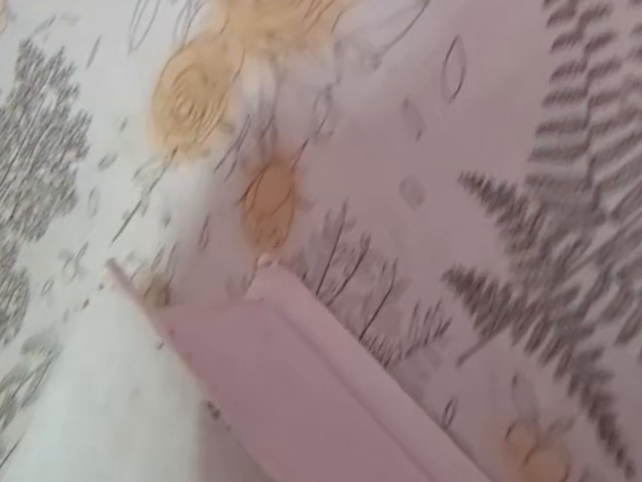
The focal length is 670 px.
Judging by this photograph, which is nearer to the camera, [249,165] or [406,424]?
[406,424]

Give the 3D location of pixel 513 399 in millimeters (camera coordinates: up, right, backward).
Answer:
(-28, 38, -128)

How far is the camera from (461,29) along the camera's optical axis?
0.447 feet

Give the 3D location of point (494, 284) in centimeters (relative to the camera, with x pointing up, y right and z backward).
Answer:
(-0.8, 3.6, -13.1)

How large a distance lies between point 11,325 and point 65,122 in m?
0.061

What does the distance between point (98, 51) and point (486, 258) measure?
13.6 cm

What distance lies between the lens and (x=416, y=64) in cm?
14.3

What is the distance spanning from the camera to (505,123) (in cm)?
13.0

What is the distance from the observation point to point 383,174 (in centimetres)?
14.7

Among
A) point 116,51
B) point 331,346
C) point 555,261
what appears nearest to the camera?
point 555,261

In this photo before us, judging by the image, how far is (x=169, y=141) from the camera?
0.188m

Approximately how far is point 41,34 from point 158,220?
0.263 ft

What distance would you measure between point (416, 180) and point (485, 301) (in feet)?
0.093

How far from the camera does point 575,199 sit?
12.1 centimetres

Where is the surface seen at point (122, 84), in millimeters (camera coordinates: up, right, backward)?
(43, -55, -201)

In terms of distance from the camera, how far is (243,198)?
0.172m

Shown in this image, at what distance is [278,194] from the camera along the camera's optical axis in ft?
0.542

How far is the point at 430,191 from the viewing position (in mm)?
140

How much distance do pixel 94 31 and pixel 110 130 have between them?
30mm

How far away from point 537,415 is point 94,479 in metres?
0.081

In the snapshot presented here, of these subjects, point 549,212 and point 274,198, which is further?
point 274,198

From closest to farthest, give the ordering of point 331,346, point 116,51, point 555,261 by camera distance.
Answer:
point 555,261 < point 331,346 < point 116,51

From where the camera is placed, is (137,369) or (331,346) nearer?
(137,369)
